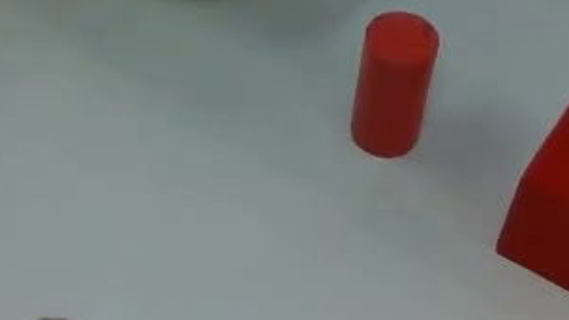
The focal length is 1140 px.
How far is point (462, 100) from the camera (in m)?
0.505
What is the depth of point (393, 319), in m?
0.435
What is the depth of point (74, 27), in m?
0.544
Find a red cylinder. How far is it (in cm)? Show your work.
Position in the image: (395, 83)
Edge pixels: (358, 77), (426, 91)
Size in the image = √((426 - 358)² + (91 - 77)²) = 69 px
Actual size ≈ 2.7 cm
Distance = focal length × actual size / size in the image = 1140 × 2.7 / 69 = 44.6 cm
